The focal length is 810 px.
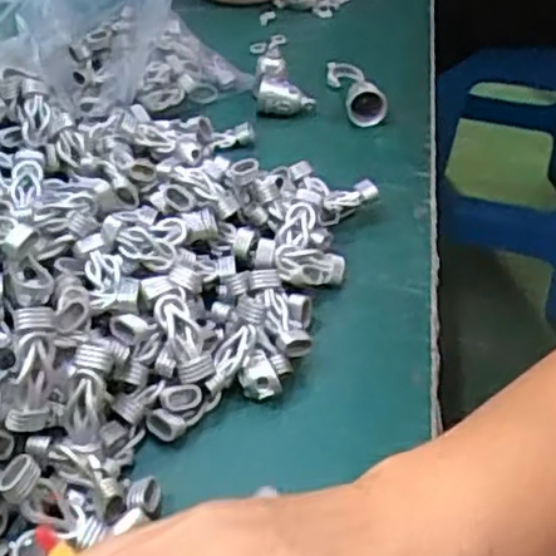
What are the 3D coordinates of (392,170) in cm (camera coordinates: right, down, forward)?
(6.8, -6.5, 48.2)

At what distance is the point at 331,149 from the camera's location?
50.0 cm

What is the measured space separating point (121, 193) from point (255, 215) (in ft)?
0.234

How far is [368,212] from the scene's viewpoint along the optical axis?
17.70 inches

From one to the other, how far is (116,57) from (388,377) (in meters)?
0.271

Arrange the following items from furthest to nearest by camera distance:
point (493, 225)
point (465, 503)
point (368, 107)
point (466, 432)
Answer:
1. point (493, 225)
2. point (368, 107)
3. point (466, 432)
4. point (465, 503)

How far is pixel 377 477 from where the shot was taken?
0.274 meters

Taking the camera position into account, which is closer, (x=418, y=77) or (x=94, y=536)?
(x=94, y=536)

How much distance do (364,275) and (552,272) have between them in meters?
0.977

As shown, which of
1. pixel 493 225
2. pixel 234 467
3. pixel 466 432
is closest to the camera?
pixel 466 432

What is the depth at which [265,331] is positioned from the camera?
1.196 ft

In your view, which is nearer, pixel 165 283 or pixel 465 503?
pixel 465 503

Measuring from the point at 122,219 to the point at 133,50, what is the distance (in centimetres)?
17.4

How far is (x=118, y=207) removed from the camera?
1.275 ft

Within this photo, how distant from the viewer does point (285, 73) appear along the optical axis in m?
0.527

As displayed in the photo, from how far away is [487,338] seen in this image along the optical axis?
1353 millimetres

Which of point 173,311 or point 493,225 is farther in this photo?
point 493,225

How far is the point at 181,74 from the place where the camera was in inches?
20.66

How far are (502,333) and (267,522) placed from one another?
3.860ft

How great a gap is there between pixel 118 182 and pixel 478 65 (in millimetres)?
851

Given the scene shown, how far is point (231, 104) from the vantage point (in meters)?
0.537

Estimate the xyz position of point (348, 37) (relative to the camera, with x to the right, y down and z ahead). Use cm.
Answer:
(5.2, -17.9, 59.3)

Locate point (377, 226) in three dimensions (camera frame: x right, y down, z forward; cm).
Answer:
(5.4, -2.9, 44.6)
